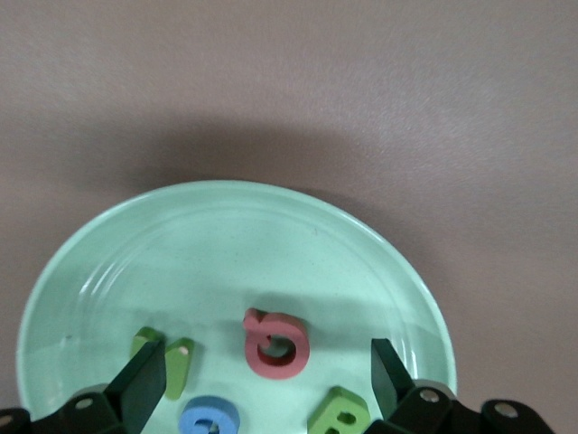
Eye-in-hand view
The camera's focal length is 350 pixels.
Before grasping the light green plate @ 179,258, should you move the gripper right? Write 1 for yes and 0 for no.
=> 0
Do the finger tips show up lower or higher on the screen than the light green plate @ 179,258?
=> Lower.
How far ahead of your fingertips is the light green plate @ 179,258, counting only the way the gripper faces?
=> ~0.9 cm.
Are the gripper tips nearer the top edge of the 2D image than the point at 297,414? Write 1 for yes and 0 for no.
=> 1.
